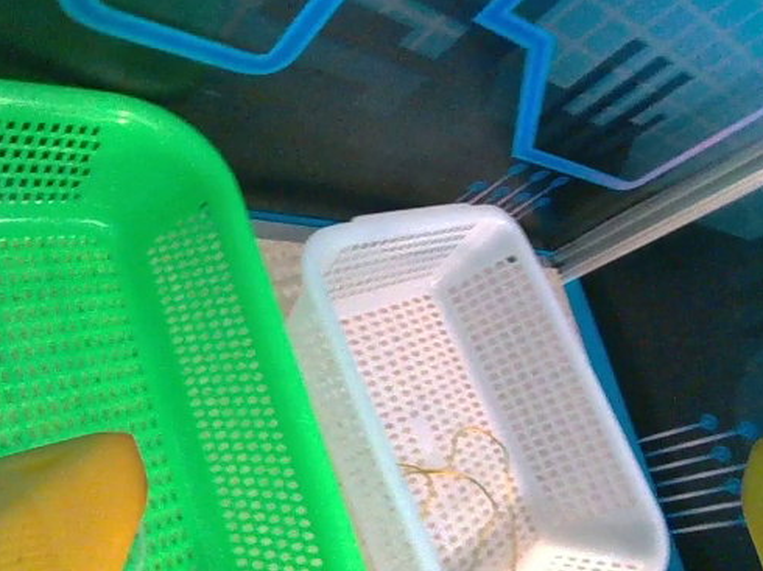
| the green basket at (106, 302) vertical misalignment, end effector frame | Down: 13.9 cm. |
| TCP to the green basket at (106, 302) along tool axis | 26.3 cm. |
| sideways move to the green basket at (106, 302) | Left: 22.0 cm. |
